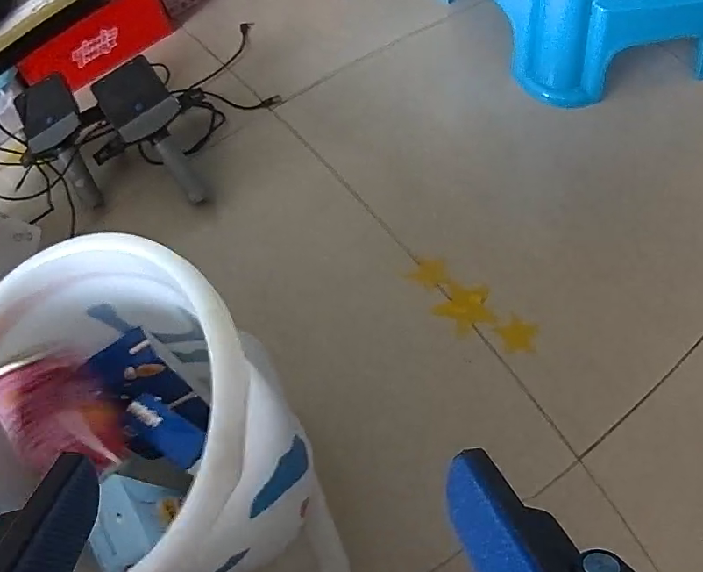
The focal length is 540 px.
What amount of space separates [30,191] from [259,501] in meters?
0.72

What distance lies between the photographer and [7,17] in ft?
2.16

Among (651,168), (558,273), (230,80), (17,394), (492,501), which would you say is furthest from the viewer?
(230,80)

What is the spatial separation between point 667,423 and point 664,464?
4.2cm

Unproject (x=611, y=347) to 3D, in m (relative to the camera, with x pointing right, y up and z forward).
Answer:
(0.269, -0.059, 0.508)

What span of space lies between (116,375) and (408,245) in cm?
36.6

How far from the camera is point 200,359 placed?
13.35 inches

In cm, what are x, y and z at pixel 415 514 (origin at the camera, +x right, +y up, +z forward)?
(6.3, -20.5, 45.8)

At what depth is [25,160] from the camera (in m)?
0.67

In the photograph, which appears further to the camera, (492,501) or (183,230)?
(183,230)

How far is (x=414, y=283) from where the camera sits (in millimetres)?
575

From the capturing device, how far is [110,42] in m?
0.83

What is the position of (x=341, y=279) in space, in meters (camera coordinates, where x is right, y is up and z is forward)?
(-0.011, 0.007, 0.589)

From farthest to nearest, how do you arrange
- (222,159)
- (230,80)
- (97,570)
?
(230,80) > (222,159) > (97,570)

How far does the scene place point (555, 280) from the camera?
1.816ft

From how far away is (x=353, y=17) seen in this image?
2.737 ft

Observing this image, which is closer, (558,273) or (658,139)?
(558,273)

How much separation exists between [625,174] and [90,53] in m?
0.87

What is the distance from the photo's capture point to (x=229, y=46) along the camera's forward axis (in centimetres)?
84.5

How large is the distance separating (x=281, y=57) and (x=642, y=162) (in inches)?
21.92

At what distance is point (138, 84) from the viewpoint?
2.056 ft

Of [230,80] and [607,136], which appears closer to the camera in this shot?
[607,136]

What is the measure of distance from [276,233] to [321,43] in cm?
37.7
